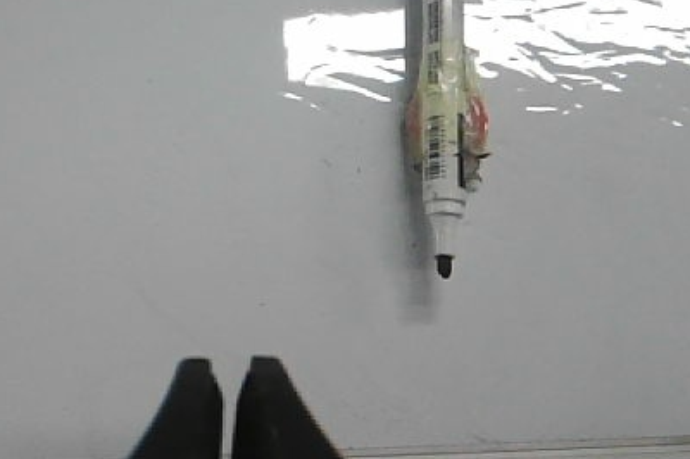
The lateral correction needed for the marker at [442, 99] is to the right.
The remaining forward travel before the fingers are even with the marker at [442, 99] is 19 cm.
